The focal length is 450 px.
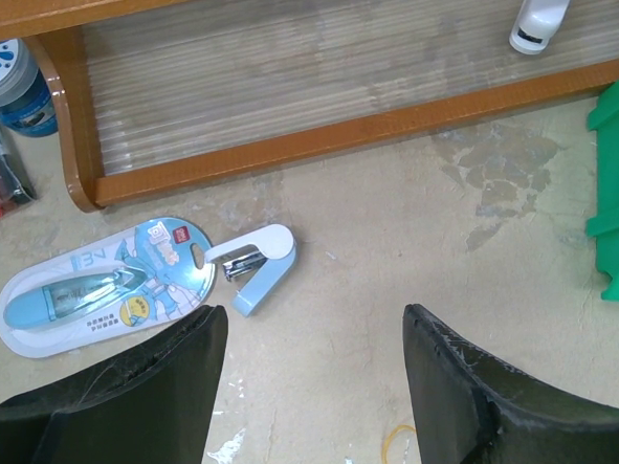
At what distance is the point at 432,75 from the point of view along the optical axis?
0.37 metres

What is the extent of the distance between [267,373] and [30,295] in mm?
181

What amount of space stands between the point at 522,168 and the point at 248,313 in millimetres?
243

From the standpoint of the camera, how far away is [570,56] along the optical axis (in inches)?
14.36

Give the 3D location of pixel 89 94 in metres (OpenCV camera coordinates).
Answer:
(-0.181, -0.113, 0.382)

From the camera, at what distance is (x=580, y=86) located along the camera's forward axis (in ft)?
1.11

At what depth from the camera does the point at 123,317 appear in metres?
0.34

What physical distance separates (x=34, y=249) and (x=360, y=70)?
0.30 meters

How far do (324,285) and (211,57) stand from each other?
21.7 centimetres

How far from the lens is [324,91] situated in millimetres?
377

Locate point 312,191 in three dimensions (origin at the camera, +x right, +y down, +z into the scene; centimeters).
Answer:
(0.3, -3.2, 36.0)

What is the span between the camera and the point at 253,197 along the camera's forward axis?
362 mm

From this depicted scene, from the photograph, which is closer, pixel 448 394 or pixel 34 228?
pixel 448 394

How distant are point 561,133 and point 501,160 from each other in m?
0.06

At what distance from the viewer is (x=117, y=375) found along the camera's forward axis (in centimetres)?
8.7

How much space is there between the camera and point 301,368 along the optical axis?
0.33 metres

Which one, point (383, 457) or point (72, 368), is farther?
point (72, 368)

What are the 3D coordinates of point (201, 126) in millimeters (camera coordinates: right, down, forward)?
(-88, -87, 376)

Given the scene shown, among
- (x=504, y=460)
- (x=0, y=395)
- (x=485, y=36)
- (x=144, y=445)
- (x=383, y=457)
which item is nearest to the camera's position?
(x=504, y=460)

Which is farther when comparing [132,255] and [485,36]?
[485,36]

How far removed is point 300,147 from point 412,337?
0.776 ft

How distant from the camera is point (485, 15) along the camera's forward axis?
1.258ft

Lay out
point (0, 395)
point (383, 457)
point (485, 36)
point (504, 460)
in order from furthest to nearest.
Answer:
point (485, 36) → point (0, 395) → point (383, 457) → point (504, 460)
